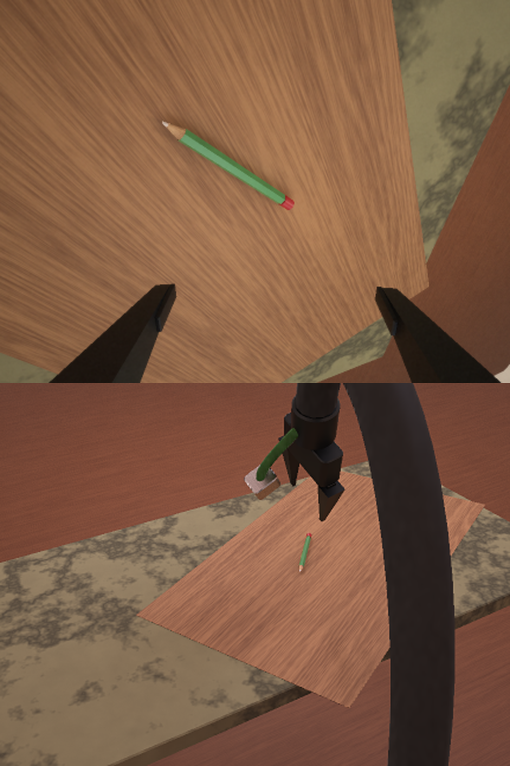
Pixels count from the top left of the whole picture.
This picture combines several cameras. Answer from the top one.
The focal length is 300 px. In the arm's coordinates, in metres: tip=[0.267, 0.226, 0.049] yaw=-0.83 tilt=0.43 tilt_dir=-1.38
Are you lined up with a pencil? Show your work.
Pencil: at (228, 165)
Where the gripper would land: (216, 164)
Offset right in the picture ≈ 0.008 m
Offset up in the picture ≈ 0.000 m
Picture right, in the arm's axes = (cos(yaw), sin(yaw)) = (cos(-0.83), sin(-0.83)) = (0.675, -0.738)
Picture up, in the arm's axes = (-sin(yaw), cos(yaw)) = (0.738, 0.675)
Move = offset right * picture right + offset up * picture up = 0.008 * (0.675, -0.738) + 0.000 * (0.738, 0.675) = (0.005, -0.006) m
Target = tip + move = (0.267, 0.226) + (0.005, -0.006) = (0.272, 0.220) m
Distance to move = sqrt(0.005^2 + (-0.006)^2) = 0.008 m
Lined up (within 0.02 m)? 0.008 < 0.02, so yes
